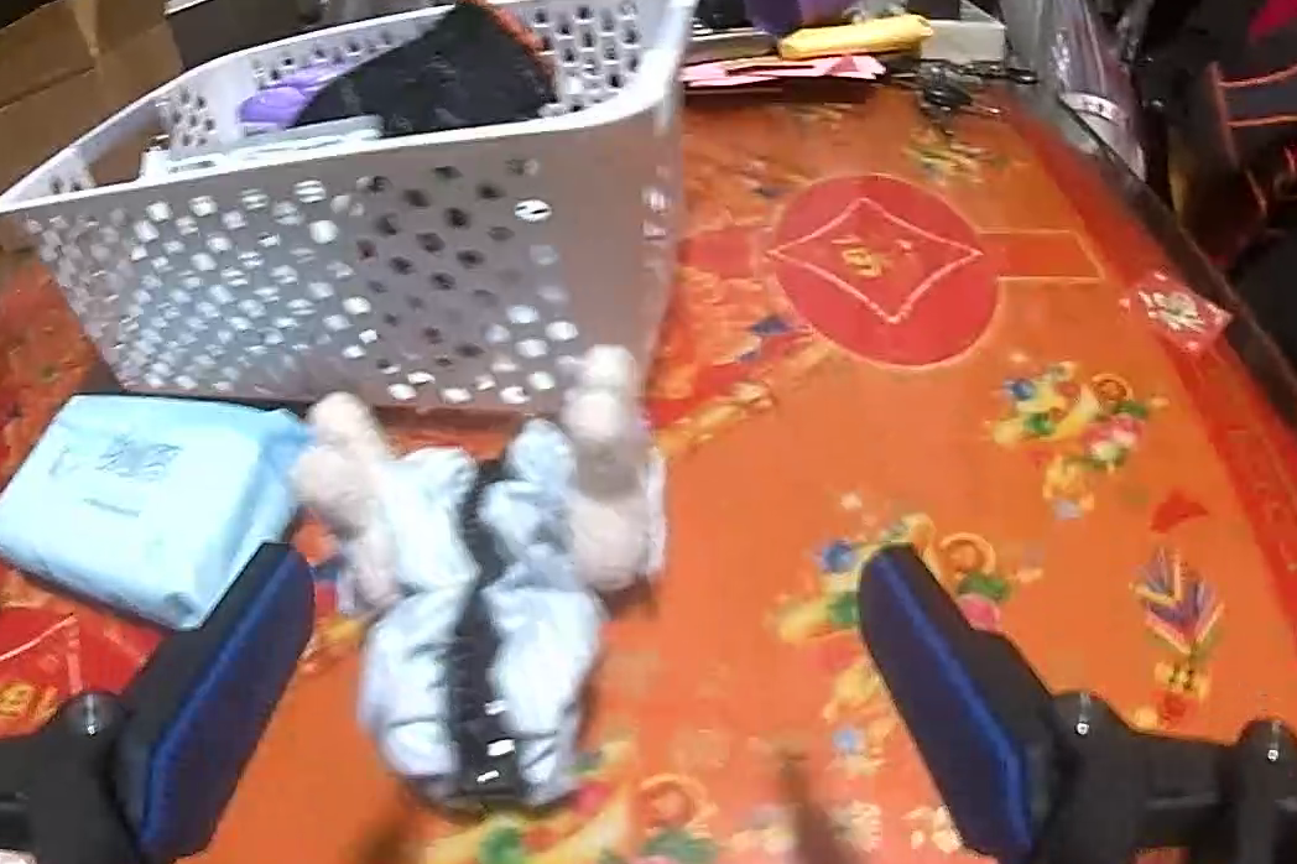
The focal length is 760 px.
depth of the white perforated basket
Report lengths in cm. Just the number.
23.5

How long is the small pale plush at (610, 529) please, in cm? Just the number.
6.6

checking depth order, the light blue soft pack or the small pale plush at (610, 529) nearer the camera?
small pale plush

